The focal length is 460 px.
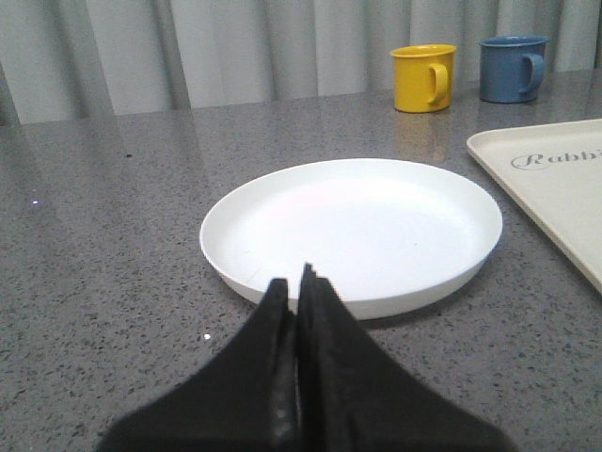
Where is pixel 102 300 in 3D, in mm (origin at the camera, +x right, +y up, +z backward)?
(-114, -55, -266)

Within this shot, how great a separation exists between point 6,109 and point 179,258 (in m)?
0.582

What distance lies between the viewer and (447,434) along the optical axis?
0.181 ft

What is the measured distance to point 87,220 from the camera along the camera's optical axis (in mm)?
368

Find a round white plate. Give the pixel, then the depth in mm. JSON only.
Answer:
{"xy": [354, 227], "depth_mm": 314}

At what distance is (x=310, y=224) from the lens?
0.322 m

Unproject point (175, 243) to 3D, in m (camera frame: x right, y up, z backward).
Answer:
(-0.088, -0.027, -0.321)

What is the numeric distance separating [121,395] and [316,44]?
1.852 ft

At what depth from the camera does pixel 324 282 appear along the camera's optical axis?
111 millimetres

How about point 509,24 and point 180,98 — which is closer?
point 509,24

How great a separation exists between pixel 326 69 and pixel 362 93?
0.064m

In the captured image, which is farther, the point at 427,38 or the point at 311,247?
the point at 427,38

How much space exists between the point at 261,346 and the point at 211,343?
0.154 meters

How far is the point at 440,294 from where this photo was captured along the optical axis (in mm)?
223

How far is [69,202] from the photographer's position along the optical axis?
40.7 centimetres

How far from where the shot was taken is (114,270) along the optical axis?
29.4cm

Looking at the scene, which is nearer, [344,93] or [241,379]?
[241,379]

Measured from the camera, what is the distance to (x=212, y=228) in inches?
11.72
